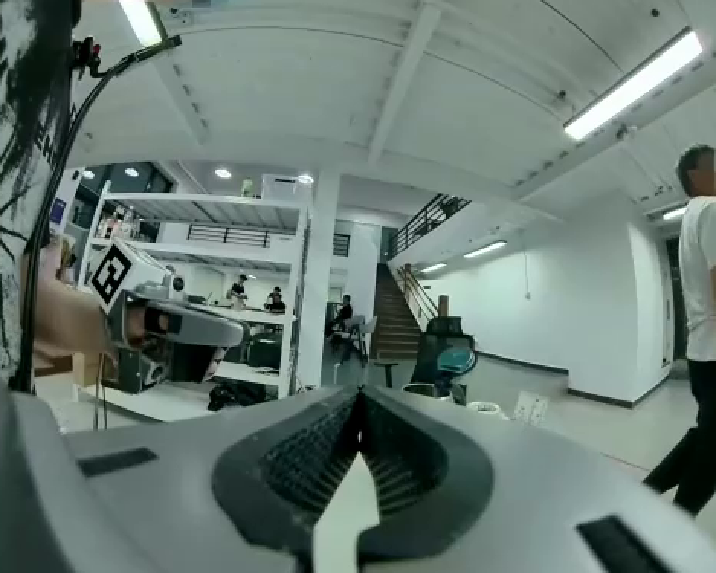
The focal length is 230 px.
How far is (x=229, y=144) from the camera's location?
211.7cm

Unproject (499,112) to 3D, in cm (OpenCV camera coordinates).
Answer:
(125.7, -153.7, 151.7)

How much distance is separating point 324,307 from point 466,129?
220.1cm

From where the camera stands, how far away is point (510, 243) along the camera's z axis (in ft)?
13.557

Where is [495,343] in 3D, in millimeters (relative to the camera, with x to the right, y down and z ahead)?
(2892, 1225, 4367)

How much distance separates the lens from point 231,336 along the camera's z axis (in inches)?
8.12

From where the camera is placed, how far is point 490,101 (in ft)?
4.710

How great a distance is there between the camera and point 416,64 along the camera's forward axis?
3.660 feet

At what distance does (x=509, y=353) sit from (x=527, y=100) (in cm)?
423.5

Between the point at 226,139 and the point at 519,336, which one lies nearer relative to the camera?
the point at 226,139

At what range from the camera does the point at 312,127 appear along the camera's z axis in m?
2.060

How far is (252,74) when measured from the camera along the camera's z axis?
138.0cm

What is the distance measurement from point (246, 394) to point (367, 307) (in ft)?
8.767

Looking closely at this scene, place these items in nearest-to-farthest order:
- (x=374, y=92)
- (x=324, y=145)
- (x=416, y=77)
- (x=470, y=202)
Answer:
(x=416, y=77) < (x=374, y=92) < (x=324, y=145) < (x=470, y=202)

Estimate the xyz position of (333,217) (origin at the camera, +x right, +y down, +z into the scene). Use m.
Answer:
(-0.243, -0.675, 2.193)

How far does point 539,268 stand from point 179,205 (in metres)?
5.090

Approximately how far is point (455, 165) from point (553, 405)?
10.900ft

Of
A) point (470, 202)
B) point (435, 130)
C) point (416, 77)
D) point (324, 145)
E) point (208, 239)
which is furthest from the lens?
point (208, 239)

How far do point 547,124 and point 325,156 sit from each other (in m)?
2.271

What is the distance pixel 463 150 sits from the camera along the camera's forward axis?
6.991 feet

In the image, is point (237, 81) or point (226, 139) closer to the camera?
point (237, 81)

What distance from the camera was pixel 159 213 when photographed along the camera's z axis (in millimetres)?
1821
